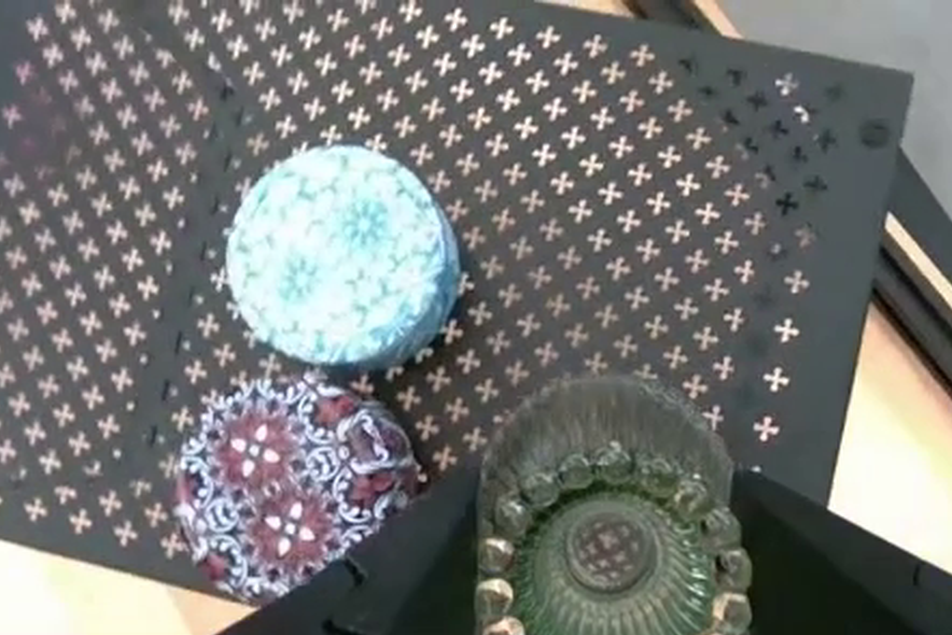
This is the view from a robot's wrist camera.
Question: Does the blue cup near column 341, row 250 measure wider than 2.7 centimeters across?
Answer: yes

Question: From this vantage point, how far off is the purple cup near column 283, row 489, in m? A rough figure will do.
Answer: 0.18 meters.

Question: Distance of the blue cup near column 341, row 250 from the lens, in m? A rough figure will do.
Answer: About 0.19 meters from the camera.

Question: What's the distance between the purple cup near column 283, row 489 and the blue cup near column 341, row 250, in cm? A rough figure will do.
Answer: Close to 7 centimeters.

